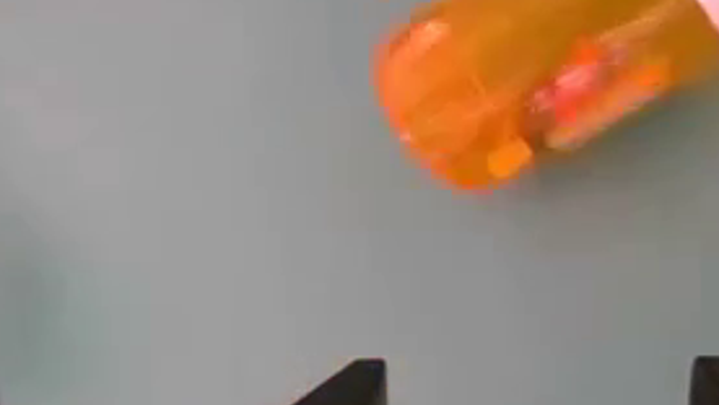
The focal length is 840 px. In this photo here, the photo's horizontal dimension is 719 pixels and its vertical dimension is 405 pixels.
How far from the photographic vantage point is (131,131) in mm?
281

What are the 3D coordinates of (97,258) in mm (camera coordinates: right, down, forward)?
(-85, 19, 288)

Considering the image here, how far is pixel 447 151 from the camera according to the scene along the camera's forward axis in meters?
0.163

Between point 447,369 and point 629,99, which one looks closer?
point 629,99

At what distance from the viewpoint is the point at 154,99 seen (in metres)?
0.274

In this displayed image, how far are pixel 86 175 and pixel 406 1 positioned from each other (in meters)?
0.139

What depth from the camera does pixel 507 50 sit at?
0.149 m

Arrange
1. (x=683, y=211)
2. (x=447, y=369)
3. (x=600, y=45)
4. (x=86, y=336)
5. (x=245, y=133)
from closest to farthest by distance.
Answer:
(x=600, y=45)
(x=683, y=211)
(x=447, y=369)
(x=245, y=133)
(x=86, y=336)

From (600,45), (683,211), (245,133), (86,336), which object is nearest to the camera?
(600,45)

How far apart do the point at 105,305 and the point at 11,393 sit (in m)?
0.064

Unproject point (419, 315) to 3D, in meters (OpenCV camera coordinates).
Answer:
(0.015, 0.027, 0.202)

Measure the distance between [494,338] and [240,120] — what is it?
10.3 cm

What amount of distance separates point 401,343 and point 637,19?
101 mm

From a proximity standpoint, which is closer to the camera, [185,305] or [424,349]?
[424,349]

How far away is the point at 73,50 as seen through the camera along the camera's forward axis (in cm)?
30.4

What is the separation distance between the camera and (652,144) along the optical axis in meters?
0.166

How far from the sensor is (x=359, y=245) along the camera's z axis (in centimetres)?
21.6

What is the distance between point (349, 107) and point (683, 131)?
0.295 feet

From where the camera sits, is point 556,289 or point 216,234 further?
point 216,234

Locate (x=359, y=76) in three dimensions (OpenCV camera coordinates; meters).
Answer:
(0.001, -0.032, 0.220)

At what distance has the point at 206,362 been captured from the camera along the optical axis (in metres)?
0.252

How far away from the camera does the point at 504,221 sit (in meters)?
0.188

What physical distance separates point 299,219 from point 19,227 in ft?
0.457
